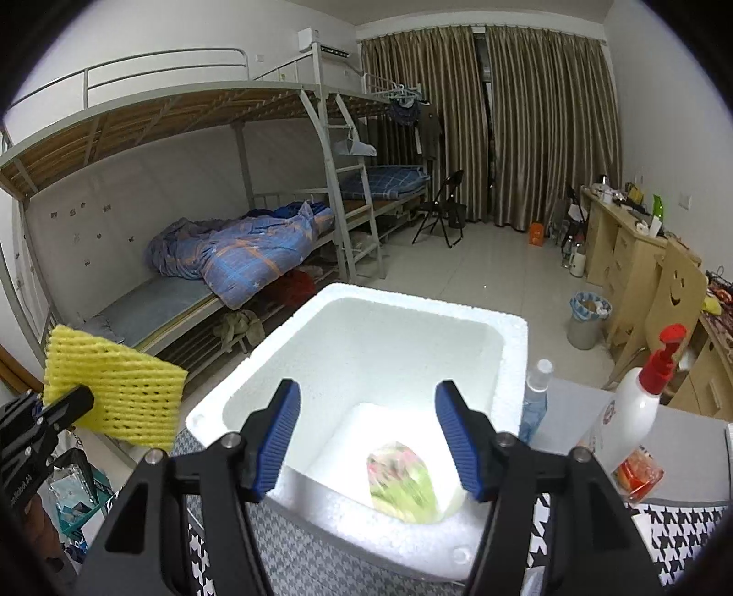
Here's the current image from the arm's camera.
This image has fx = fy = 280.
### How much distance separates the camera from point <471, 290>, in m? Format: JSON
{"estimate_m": 1.977}

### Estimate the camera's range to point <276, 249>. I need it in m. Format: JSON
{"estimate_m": 1.303}

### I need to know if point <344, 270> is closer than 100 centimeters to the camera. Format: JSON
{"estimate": false}

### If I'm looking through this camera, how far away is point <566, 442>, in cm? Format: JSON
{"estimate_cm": 24.0}

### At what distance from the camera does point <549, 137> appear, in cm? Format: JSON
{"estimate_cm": 225.6}

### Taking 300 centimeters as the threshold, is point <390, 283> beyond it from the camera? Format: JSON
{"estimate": false}

